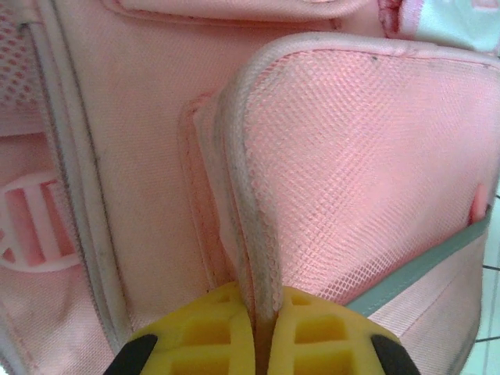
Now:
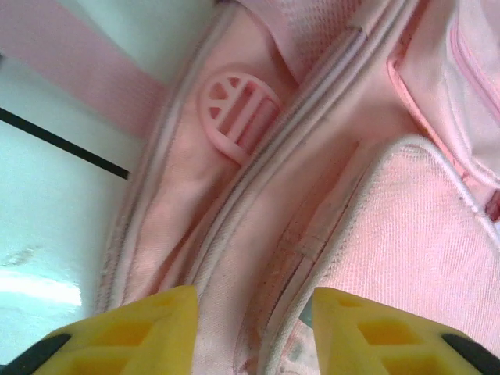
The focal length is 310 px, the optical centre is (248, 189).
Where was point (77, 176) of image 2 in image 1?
out of view
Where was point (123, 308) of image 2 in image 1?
on the gripper
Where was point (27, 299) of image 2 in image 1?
out of view
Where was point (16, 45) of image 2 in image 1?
out of view
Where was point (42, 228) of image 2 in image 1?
out of view
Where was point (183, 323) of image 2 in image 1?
on the gripper
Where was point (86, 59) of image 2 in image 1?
out of view
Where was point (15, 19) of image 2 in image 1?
out of view
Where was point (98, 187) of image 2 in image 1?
out of view
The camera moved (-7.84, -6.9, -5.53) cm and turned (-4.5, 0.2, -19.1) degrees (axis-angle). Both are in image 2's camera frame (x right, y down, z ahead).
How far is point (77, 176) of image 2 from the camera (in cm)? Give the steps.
Match in image 1: out of view, so can't triangulate
Depth: about 12.8 cm
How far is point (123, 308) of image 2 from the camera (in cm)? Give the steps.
Match in image 1: it moves with the camera, so can't triangulate
Depth: about 7.5 cm
